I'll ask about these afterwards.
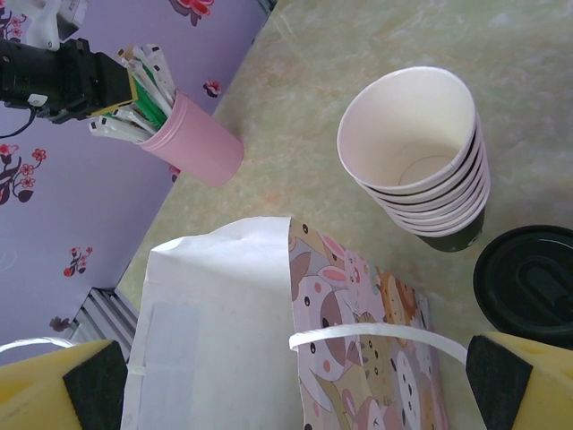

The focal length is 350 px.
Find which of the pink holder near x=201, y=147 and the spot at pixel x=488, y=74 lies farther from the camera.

pink holder near x=201, y=147

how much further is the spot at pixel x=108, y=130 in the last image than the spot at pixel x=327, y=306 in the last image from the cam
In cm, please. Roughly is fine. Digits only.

29

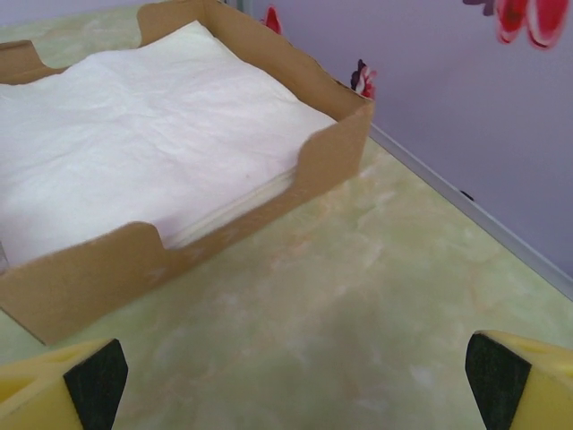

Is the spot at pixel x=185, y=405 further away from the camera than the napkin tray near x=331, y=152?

No.

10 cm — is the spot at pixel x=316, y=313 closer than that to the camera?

No.

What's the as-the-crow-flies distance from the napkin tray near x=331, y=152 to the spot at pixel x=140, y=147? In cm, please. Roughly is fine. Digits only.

11

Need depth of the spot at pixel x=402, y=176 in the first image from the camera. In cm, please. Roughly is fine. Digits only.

31

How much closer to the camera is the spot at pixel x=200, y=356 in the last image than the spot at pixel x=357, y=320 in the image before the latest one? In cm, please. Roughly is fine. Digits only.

3

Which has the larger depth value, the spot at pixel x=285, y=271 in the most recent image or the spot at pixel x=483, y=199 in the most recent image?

spot at pixel x=483, y=199 in the most recent image

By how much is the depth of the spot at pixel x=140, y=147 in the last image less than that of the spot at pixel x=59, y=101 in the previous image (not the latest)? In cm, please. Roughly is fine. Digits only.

16

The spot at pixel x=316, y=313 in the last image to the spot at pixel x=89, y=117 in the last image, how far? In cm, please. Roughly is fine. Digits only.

18

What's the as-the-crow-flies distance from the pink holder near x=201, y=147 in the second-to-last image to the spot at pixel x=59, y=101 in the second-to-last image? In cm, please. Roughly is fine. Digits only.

22

